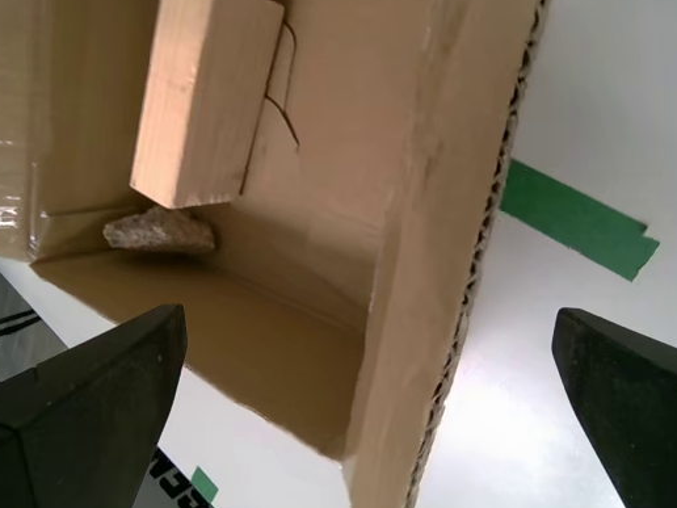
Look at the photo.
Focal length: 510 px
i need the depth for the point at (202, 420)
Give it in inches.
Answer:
16 in
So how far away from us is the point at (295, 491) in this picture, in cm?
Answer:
36 cm
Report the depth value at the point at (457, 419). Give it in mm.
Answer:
291 mm
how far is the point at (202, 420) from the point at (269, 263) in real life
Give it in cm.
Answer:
15 cm
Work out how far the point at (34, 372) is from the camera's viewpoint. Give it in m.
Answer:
0.07 m
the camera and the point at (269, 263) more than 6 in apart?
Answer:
yes
